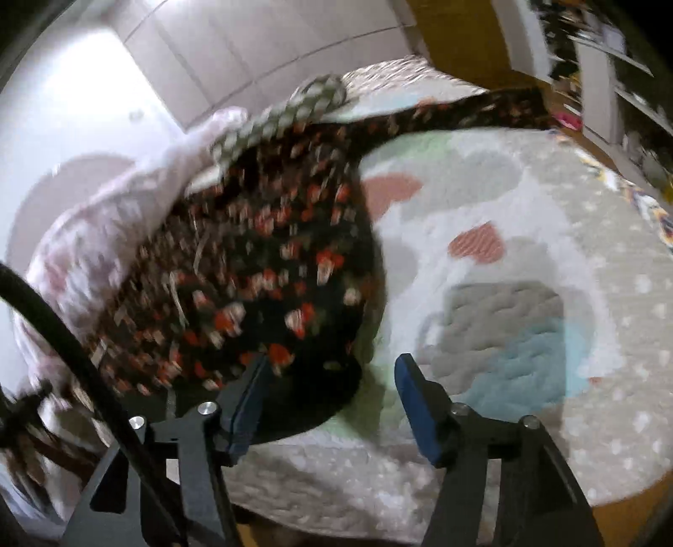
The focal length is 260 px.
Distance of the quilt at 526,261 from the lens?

15.9 cm

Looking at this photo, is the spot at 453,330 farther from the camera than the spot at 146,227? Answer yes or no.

No

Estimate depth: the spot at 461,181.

23.6 cm

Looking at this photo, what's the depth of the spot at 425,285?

18.9 cm

